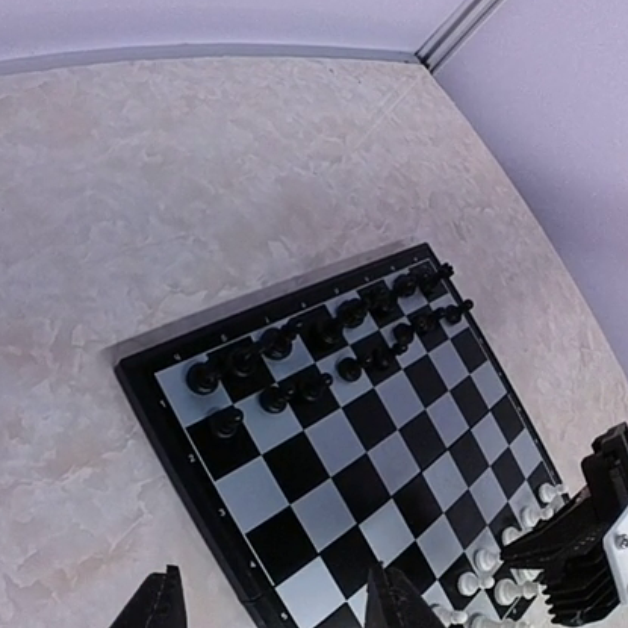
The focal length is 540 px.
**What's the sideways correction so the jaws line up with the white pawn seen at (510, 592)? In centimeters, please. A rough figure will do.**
right 17 centimeters

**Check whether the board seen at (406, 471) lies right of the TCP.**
yes

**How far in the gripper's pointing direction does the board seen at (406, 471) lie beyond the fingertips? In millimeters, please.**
188 millimeters

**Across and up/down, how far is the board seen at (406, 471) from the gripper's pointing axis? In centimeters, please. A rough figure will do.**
right 9 centimeters, then down 14 centimeters

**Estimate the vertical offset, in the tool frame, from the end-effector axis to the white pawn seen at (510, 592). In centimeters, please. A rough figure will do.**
down 21 centimeters

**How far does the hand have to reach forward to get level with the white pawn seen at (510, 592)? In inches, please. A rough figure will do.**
5 inches

